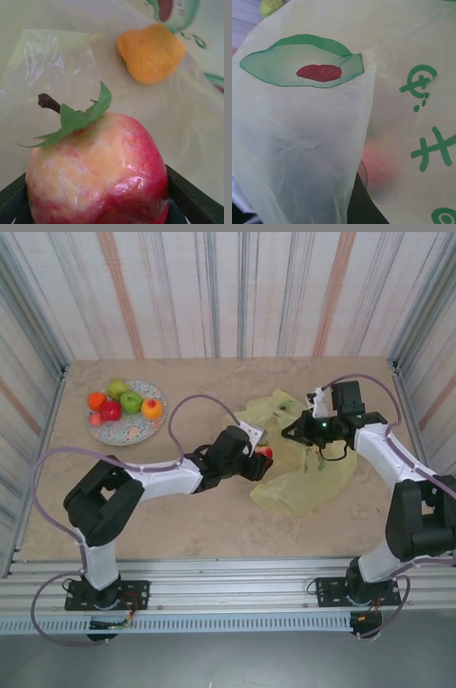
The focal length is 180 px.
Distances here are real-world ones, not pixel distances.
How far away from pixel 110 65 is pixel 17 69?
0.11 metres

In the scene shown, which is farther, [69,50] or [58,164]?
[69,50]

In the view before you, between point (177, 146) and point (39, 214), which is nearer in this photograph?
point (39, 214)

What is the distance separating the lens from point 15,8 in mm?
219

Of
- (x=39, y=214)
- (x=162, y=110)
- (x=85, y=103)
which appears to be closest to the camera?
(x=39, y=214)

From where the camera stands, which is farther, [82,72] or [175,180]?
[82,72]

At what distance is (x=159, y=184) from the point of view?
0.242 feet

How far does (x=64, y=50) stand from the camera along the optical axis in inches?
8.49

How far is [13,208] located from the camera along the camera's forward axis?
2.59 inches

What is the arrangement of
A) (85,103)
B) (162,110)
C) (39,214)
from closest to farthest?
1. (39,214)
2. (85,103)
3. (162,110)

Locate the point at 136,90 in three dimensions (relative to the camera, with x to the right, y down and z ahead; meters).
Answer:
(0.030, -0.026, 0.226)

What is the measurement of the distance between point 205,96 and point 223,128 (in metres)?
0.05

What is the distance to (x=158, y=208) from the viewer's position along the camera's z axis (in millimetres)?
73

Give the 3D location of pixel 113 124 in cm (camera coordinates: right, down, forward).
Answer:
(0.0, 0.5, 7.8)

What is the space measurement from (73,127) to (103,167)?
0.02 meters

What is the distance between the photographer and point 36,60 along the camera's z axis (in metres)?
0.20

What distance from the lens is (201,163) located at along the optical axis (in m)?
0.21

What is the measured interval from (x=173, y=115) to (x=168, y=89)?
39mm

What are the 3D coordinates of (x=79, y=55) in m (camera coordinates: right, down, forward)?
(-0.041, -0.070, 0.221)

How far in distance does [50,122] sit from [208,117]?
7.79 inches

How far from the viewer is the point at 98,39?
242mm

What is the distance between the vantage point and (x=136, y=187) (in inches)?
2.64

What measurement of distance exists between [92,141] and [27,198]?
1.52 inches
